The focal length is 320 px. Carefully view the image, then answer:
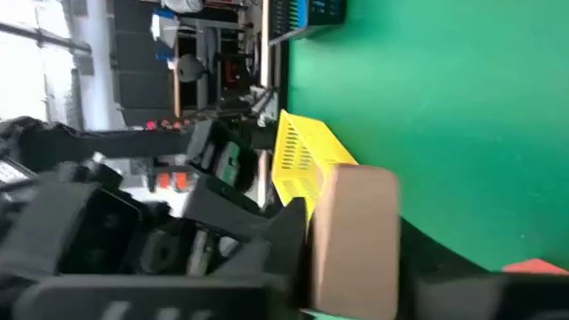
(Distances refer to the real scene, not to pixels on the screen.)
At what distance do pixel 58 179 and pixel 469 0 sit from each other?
0.281m

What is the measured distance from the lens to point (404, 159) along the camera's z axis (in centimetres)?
29.1

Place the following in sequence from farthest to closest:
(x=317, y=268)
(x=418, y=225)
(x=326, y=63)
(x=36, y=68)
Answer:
1. (x=36, y=68)
2. (x=326, y=63)
3. (x=418, y=225)
4. (x=317, y=268)

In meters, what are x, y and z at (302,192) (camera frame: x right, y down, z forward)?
(0.024, 0.043, 0.427)

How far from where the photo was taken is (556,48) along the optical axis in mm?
168

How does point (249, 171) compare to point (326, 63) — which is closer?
point (249, 171)

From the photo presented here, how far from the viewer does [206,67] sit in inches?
141.35

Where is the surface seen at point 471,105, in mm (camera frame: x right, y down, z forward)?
(133, -39, 221)

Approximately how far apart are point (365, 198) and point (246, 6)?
13.809 ft

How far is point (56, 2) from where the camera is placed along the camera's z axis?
3375 millimetres

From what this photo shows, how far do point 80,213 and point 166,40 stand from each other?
3.783 metres

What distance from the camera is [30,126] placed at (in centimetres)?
43.1

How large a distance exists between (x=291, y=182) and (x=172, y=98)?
375.8 cm

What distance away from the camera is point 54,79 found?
3.488 meters

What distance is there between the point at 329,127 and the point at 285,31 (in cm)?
16.7

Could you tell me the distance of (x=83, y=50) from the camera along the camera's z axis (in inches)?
139.89

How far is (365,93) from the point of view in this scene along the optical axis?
0.343 metres

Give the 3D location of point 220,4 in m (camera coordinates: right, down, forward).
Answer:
(-0.740, -1.817, 3.704)

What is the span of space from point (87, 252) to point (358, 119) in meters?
0.286

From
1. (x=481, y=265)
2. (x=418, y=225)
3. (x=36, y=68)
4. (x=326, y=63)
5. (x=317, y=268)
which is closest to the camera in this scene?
(x=317, y=268)

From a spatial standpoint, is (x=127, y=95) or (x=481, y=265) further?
(x=127, y=95)

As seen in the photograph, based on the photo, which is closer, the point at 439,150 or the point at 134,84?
the point at 439,150

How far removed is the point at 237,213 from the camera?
18.7 centimetres
